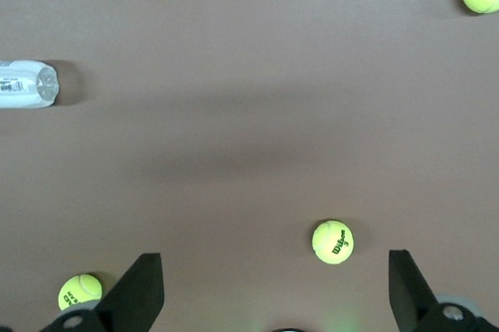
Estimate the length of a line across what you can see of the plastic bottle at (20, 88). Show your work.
Physical span ≈ 7.1 cm
Endpoints: (20, 61), (20, 107)
Span in the image = 107 − 61 = 46 px
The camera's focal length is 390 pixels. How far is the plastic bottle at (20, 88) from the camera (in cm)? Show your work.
Distance = focal length × physical span / span in the image = 390 × 7.1 / 46 = 60.2 cm
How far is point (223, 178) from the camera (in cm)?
66.1
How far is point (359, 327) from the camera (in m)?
0.718
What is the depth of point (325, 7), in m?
0.590
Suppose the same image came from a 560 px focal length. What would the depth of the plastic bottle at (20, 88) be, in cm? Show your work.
Distance = focal length × physical span / span in the image = 560 × 7.1 / 46 = 86.4 cm
